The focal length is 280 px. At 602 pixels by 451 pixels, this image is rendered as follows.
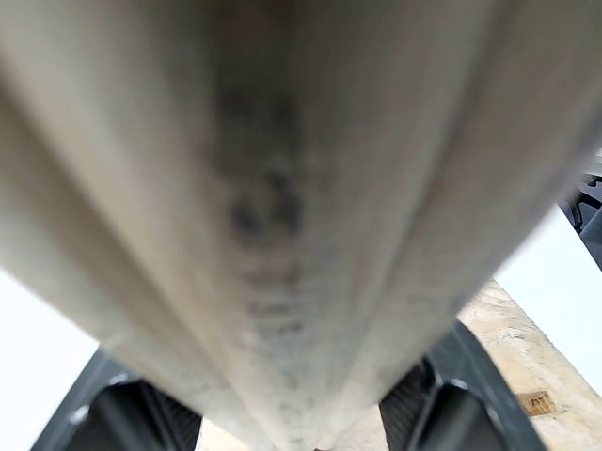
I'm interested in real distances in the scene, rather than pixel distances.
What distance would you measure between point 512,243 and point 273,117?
1.64 inches

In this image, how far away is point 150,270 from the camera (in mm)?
43

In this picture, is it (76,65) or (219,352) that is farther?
(219,352)

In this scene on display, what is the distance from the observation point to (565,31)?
0.098 feet

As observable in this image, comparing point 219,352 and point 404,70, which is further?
point 219,352

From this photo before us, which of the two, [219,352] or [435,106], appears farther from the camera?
[219,352]

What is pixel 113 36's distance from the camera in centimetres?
2.9

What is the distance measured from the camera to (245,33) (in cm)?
2.8

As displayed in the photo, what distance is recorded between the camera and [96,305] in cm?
4.6

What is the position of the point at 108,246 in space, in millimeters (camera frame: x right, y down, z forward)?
(-27, 1, 41)

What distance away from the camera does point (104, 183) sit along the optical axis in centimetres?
3.6

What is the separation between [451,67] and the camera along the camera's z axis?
1.22 inches

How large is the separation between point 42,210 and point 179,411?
48 mm

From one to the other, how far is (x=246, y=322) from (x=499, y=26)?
0.050m

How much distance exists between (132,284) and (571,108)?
0.211 ft

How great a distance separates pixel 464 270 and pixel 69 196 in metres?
0.058

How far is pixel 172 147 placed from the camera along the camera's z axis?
3.4cm

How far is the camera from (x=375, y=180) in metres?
0.036

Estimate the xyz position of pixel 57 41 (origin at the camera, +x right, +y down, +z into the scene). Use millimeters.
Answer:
(-26, -21, 30)

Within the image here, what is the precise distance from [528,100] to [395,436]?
71 millimetres

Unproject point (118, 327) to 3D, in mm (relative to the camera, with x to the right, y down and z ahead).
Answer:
(-31, 15, 49)
